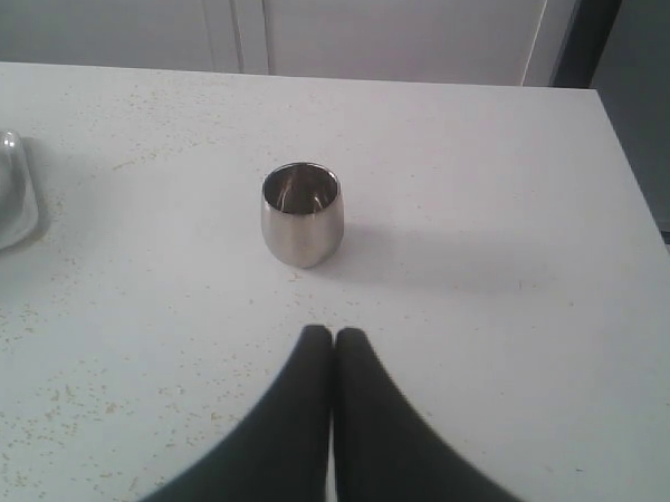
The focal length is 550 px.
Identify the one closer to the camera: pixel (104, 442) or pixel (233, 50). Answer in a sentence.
Comparing pixel (104, 442) with pixel (233, 50), the nearer to the camera is pixel (104, 442).
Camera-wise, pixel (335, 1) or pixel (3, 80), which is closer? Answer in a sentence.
From the camera's viewpoint, the closer of pixel (335, 1) and pixel (3, 80) is pixel (3, 80).
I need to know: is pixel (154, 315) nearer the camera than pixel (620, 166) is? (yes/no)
Yes.
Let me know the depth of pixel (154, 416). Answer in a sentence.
The depth of pixel (154, 416) is 41.6 cm.
